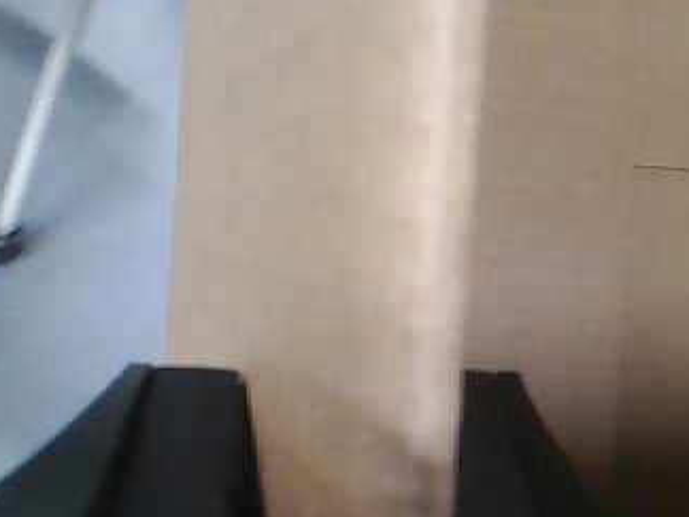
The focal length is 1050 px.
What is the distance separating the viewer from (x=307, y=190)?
0.11 meters

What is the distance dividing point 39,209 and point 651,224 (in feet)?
3.36

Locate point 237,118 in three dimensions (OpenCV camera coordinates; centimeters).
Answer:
(-1.5, -2.0, 14.5)

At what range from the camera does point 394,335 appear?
89 mm

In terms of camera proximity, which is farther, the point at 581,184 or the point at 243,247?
the point at 581,184

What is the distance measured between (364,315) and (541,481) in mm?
21

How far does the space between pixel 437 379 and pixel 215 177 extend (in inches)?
3.18

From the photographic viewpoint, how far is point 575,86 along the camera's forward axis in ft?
1.08

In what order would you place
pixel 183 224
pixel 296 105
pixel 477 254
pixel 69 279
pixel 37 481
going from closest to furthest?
pixel 37 481
pixel 296 105
pixel 183 224
pixel 477 254
pixel 69 279

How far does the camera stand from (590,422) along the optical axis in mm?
330

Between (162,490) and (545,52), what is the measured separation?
261mm

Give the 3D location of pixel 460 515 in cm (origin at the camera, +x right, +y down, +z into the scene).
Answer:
(0.9, 2.1, 8.8)

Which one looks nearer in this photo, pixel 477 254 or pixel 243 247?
pixel 243 247

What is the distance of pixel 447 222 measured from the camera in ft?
0.28

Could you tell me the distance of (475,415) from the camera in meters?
0.10

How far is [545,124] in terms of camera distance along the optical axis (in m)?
0.33

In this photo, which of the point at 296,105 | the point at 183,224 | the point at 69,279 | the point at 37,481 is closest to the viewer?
the point at 37,481

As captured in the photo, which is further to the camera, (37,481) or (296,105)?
(296,105)

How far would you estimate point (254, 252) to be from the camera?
128mm

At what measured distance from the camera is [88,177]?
1273mm

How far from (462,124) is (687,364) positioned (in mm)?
272

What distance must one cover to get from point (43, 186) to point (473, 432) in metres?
1.22

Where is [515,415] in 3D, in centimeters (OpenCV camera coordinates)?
(1.6, 1.5, 10.2)
